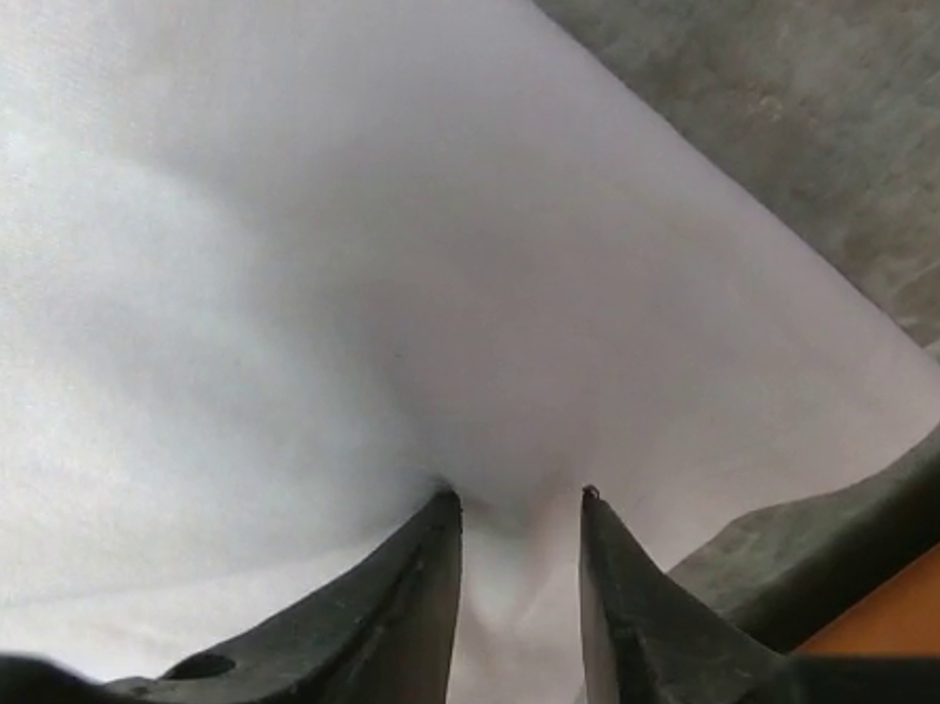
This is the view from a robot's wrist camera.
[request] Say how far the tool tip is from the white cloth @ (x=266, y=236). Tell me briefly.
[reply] From the fingertips, the distance to the white cloth @ (x=266, y=236) comes to 6.7 cm.
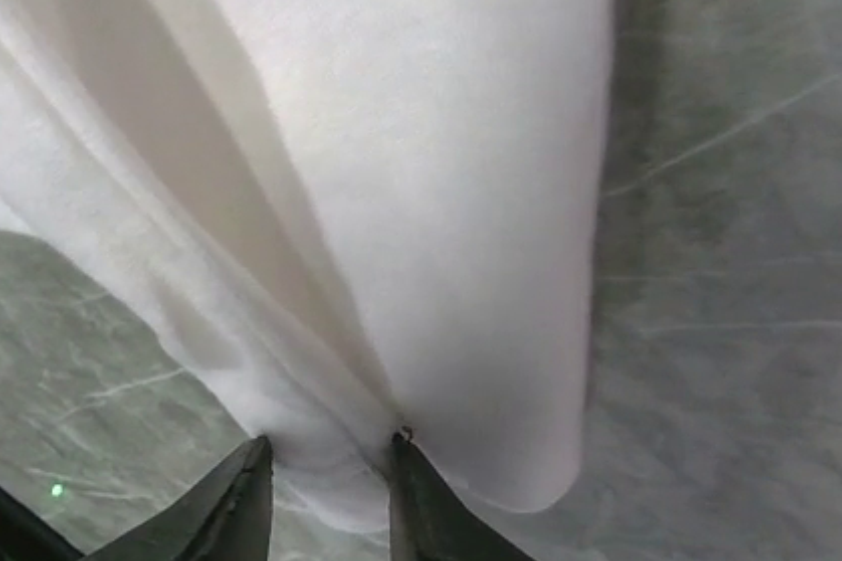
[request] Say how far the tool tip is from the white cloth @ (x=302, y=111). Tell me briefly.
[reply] From the fingertips, the distance to the white cloth @ (x=302, y=111) comes to 6.9 cm.
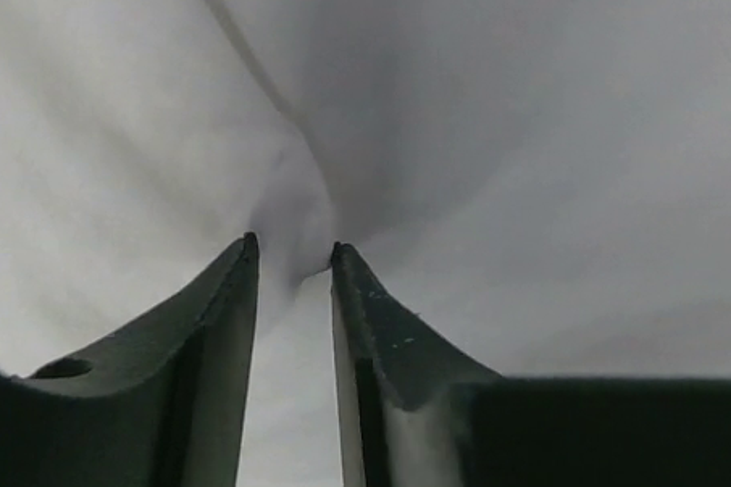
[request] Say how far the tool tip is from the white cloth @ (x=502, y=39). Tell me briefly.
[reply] From the fingertips, the distance to the white cloth @ (x=502, y=39) comes to 6.7 cm.
